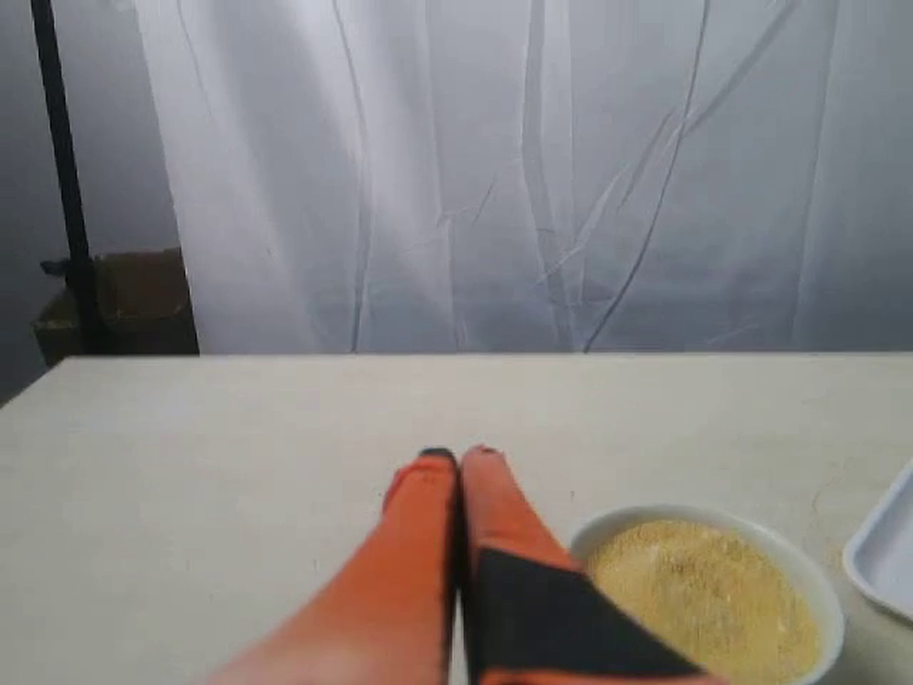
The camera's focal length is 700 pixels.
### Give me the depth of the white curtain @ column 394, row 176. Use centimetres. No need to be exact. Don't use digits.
Seventy-eight centimetres.

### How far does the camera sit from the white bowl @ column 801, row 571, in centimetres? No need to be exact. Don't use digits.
Thirty-four centimetres.

